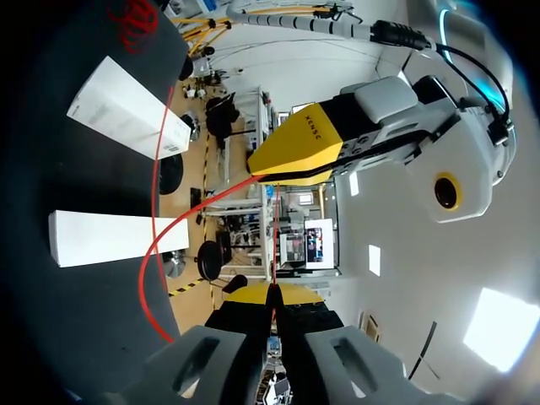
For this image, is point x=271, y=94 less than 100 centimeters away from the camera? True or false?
False.
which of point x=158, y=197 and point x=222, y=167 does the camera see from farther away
Point x=222, y=167.
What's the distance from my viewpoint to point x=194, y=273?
164 centimeters.
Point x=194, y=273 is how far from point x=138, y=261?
157 centimeters.
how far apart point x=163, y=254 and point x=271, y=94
312 centimeters.
